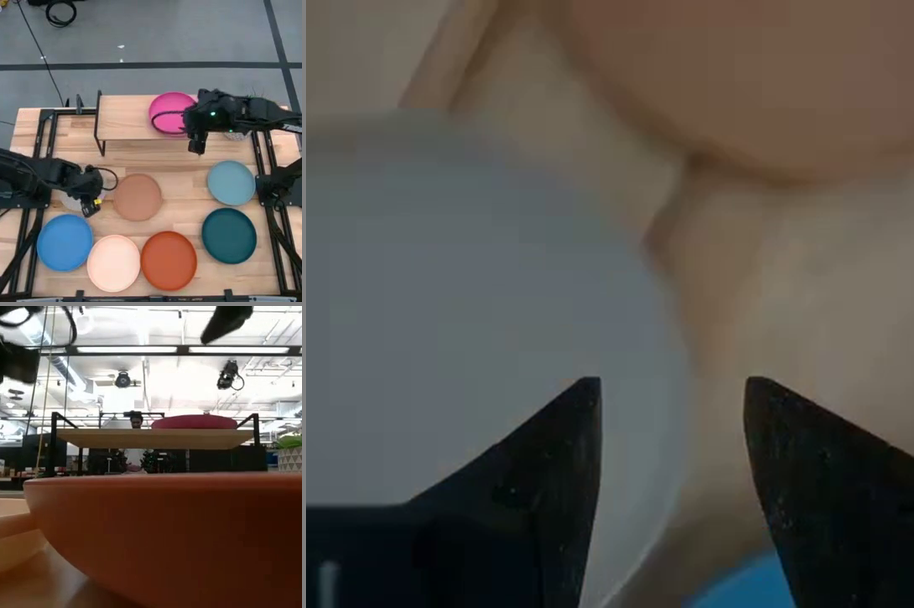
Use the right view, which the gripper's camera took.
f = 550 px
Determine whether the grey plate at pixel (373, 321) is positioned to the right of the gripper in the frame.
no
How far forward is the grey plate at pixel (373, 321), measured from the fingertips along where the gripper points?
7.2 cm
